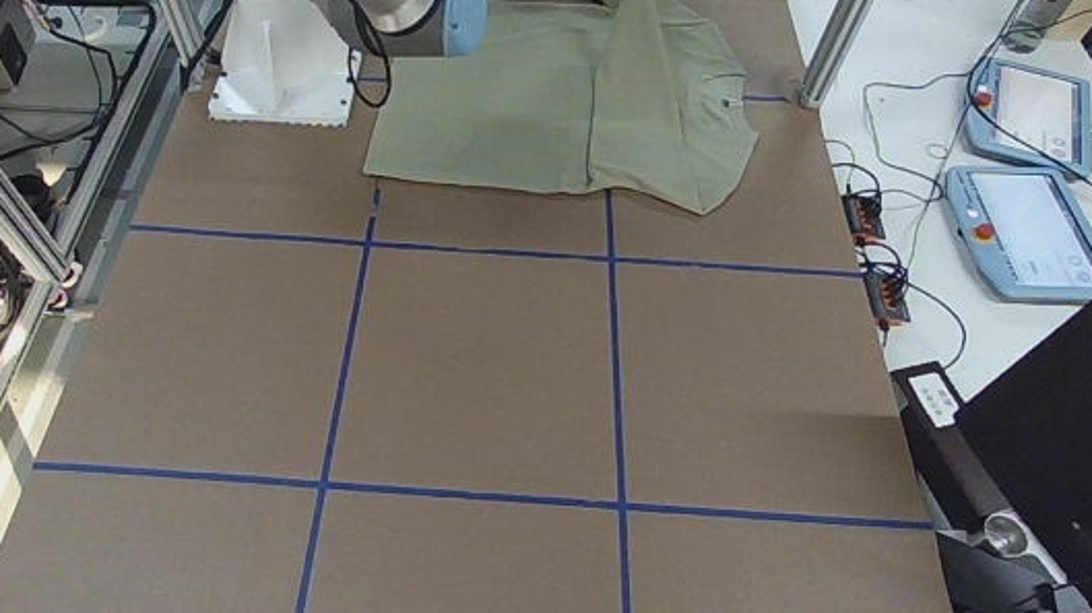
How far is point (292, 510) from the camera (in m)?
1.003
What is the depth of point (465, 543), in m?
0.978
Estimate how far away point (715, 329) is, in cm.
116.4
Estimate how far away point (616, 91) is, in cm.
144.6
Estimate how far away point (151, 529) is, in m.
0.987
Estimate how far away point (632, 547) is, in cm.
97.8
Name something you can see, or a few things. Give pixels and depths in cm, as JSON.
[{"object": "black laptop", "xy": [1029, 481], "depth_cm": 92.2}]
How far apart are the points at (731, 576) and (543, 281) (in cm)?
49.5
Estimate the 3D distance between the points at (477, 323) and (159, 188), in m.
0.608
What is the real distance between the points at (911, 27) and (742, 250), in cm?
92.3
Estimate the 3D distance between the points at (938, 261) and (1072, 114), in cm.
51.9
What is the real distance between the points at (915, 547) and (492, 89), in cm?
99.7
